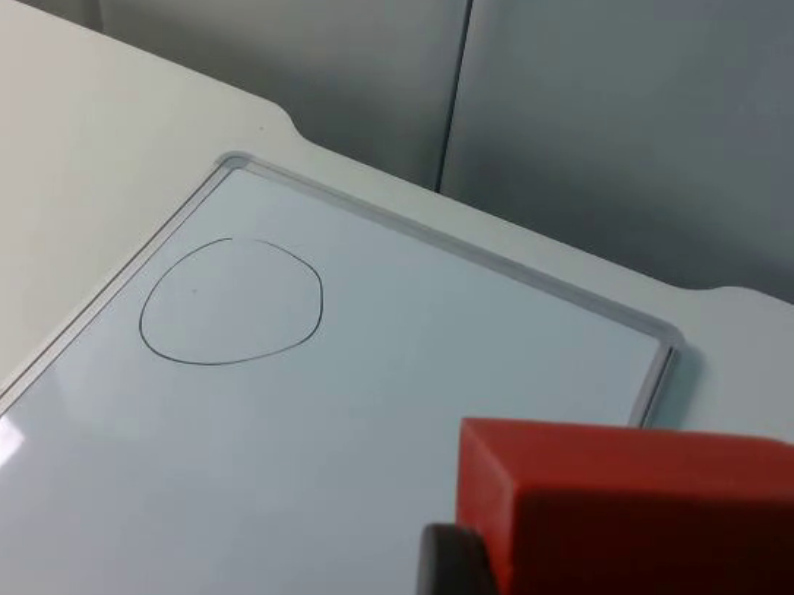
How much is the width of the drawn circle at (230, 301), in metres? 0.130 metres
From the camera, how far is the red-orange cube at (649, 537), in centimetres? 9.5 centimetres
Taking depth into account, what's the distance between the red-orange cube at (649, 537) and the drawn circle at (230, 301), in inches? 22.4 inches
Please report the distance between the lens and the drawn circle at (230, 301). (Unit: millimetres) 652 millimetres
